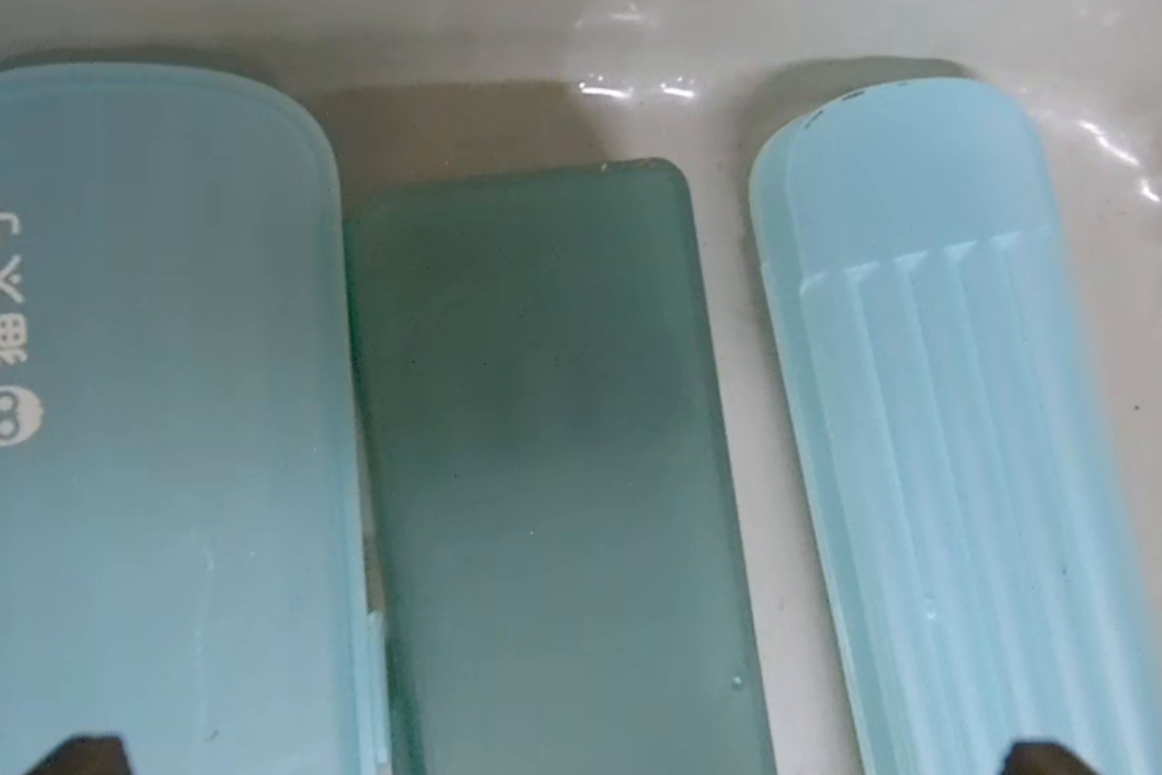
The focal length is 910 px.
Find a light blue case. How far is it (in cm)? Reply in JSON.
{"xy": [968, 519], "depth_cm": 19.9}
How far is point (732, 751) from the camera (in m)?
0.17
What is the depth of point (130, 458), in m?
0.15
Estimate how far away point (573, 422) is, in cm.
17.4
